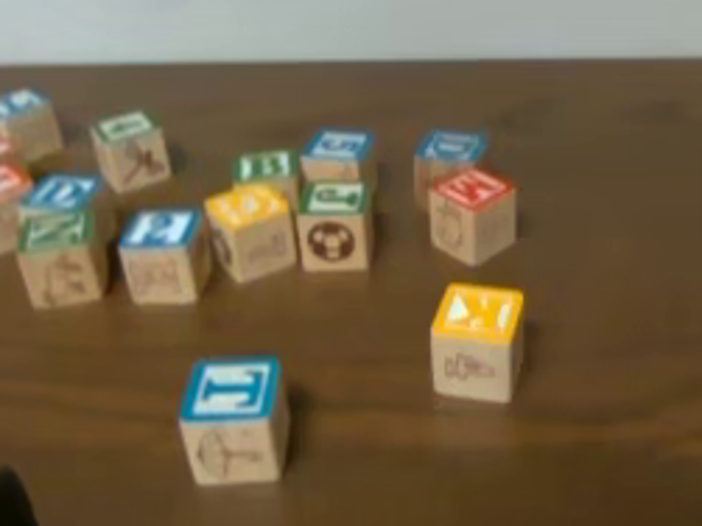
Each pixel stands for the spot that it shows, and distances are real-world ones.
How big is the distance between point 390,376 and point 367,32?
30.9cm

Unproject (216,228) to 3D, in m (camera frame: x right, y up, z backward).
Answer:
(-0.057, 0.016, -0.412)

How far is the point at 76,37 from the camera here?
633 millimetres

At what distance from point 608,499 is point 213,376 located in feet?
0.458

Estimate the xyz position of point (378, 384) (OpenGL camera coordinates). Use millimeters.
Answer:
(12, -46, -357)

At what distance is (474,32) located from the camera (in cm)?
58.5

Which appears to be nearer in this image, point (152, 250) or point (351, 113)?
point (152, 250)

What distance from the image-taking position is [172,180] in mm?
502

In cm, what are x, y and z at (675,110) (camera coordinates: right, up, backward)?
(19.3, 9.1, -51.7)

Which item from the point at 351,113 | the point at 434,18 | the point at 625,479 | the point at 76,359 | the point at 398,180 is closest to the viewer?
the point at 625,479

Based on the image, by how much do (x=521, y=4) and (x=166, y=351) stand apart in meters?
0.328

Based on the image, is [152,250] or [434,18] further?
[434,18]

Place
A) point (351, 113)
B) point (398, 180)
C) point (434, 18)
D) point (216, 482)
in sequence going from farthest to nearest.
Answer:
point (434, 18), point (351, 113), point (398, 180), point (216, 482)

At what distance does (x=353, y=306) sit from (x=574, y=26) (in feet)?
0.930

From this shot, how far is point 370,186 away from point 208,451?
0.188 metres

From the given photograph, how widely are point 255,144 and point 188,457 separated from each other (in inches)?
9.25

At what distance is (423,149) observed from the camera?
44.1 cm

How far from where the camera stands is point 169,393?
1.198 feet

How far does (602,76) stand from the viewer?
1.839 feet

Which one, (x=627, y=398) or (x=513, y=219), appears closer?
(x=627, y=398)

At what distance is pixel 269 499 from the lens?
0.317 m

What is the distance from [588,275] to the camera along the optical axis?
0.397 m

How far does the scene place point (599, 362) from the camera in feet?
1.158
